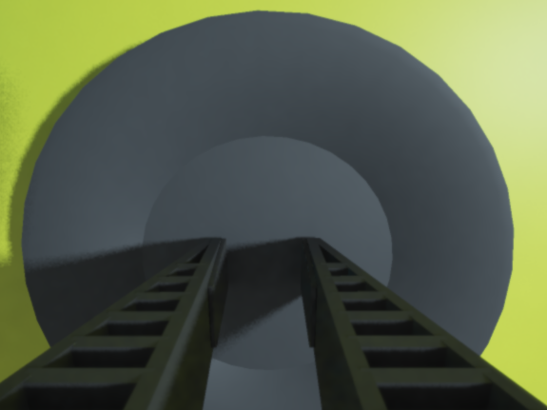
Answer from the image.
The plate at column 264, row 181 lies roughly three centimetres from the fingertips.
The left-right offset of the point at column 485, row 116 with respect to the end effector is seven centimetres right.
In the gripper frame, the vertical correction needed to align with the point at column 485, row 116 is five centimetres up.
